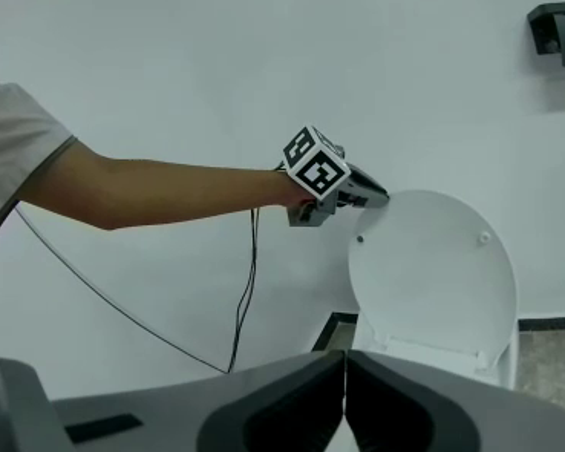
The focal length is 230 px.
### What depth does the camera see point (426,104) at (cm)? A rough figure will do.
~47cm

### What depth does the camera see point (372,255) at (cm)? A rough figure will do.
~48cm

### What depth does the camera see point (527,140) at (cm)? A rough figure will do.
~34cm

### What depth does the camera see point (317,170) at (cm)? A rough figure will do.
~31cm

